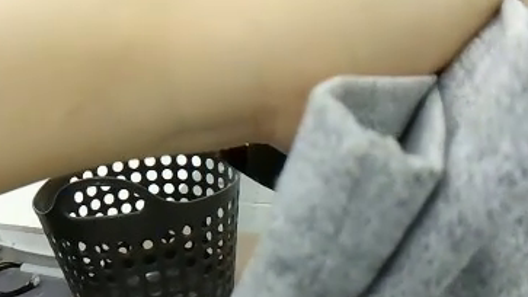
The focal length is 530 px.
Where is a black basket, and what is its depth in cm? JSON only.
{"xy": [140, 232], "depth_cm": 50.5}
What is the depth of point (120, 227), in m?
0.499
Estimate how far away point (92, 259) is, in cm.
52.6
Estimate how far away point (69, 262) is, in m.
0.551
